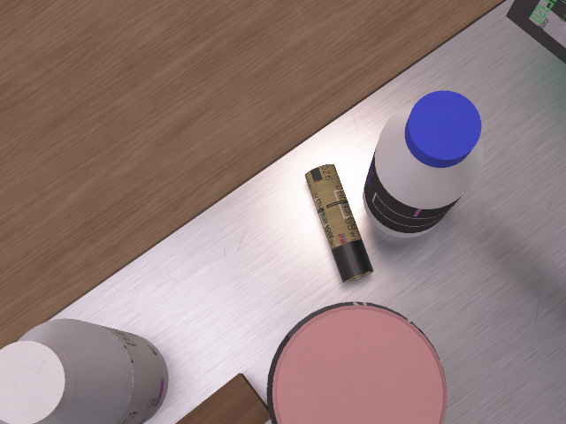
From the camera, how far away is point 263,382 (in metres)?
0.439

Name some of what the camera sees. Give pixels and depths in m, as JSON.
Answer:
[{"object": "bottle", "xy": [80, 375], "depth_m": 0.309}]

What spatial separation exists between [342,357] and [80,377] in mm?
110

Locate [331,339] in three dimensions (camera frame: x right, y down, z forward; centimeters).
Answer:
(2.1, 5.5, 34.5)

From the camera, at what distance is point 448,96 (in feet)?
1.086

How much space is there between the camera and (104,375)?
322 millimetres

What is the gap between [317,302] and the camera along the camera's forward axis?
447mm

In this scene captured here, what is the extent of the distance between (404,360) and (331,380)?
0.033 metres

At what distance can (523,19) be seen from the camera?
328 mm

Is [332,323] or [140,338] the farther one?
[140,338]

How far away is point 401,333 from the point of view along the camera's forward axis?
34.5cm

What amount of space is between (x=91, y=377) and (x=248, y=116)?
3.347 feet

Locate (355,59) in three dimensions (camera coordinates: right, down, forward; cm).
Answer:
(12.1, -25.4, 132.5)

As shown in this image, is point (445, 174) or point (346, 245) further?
point (346, 245)

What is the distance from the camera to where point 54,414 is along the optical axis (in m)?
0.293

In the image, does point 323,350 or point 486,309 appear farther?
point 486,309

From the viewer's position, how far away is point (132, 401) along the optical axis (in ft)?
1.157

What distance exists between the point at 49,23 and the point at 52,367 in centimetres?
117.1
